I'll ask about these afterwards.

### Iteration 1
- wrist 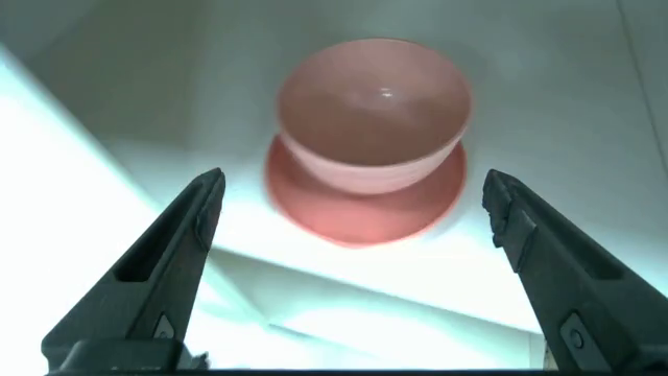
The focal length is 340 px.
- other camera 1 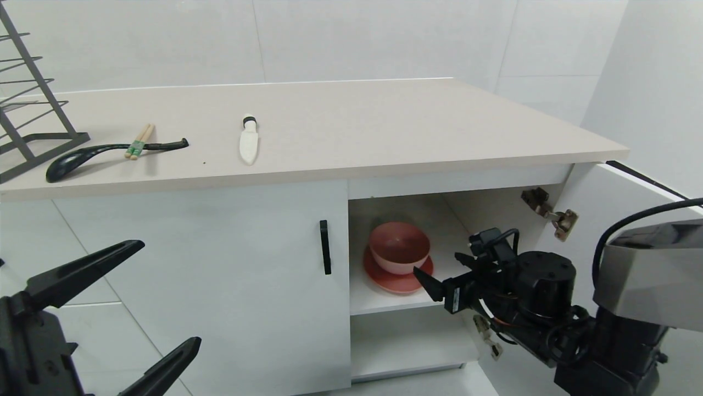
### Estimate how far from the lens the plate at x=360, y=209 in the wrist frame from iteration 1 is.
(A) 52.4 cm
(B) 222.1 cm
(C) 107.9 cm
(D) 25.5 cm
D

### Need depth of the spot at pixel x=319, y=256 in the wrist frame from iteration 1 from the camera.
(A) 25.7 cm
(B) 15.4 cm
A


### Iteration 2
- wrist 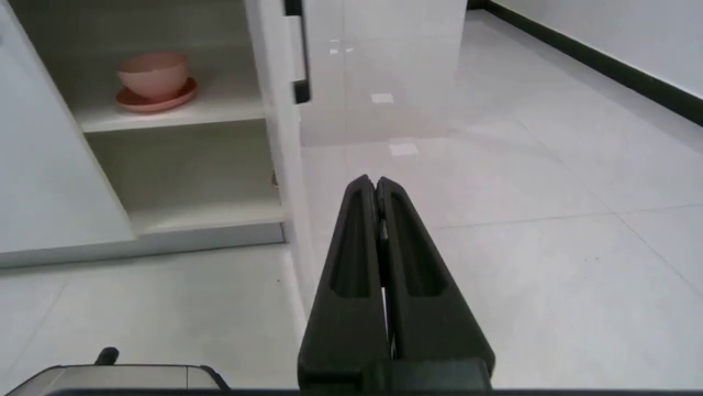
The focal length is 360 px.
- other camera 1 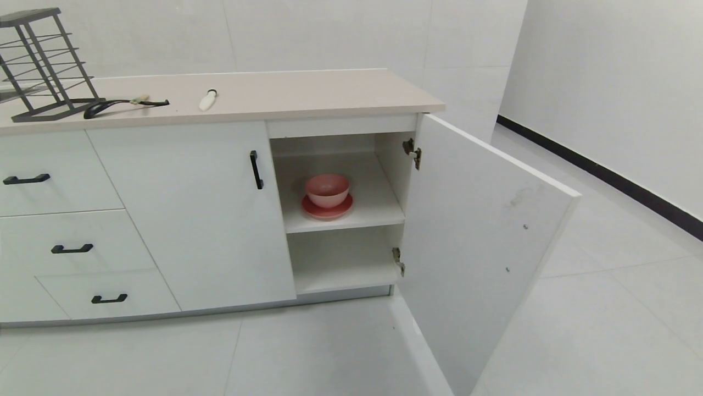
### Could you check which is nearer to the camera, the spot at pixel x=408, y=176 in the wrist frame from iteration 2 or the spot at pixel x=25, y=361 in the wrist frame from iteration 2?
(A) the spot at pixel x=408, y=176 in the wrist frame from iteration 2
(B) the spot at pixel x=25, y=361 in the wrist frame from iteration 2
B

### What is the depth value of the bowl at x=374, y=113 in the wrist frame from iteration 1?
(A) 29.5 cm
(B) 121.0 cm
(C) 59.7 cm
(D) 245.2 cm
A

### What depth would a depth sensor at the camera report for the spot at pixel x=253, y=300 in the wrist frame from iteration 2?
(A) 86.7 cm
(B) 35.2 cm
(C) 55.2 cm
A

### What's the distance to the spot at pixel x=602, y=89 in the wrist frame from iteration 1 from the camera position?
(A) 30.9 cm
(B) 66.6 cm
A

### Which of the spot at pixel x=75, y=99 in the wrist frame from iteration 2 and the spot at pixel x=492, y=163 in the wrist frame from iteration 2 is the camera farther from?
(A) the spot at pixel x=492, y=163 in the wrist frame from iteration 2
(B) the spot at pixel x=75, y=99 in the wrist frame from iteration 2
A

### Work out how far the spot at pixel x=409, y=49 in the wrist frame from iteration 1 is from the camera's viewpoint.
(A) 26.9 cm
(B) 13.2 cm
A

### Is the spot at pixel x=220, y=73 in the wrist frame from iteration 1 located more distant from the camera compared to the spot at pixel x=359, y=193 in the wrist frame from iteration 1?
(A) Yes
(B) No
A

